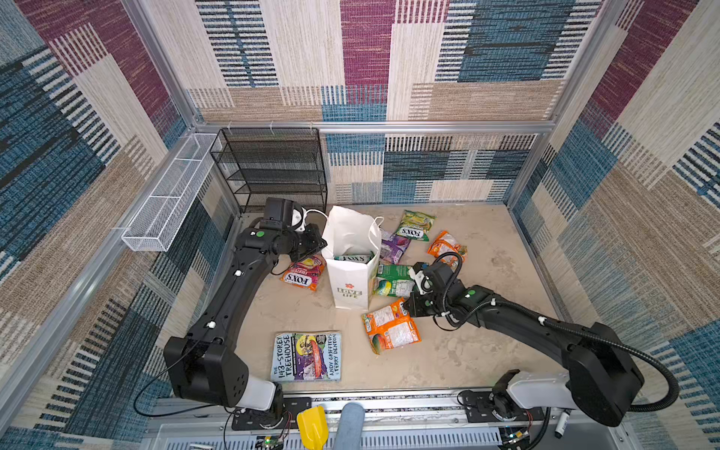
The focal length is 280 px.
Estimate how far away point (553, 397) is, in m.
0.541
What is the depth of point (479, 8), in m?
0.737
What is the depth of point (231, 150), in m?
1.009
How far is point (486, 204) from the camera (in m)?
1.287
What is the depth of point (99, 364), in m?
0.606
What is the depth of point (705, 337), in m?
0.562
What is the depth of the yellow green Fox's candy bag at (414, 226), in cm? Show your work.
Endpoints: (399, 222), (429, 229)
True size ≈ 12.1 cm
Size in pixels = sqrt((429 - 399)^2 + (229 - 222)^2) = 31 px
Depth = focal length * true size / size in pixels = 280 * 12.1 / 31 = 109.3 cm
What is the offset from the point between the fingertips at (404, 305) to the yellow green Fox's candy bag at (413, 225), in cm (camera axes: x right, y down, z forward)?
7.5, -24.9, 26.9
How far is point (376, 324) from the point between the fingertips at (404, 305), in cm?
10.0
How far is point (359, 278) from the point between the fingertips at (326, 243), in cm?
13.6
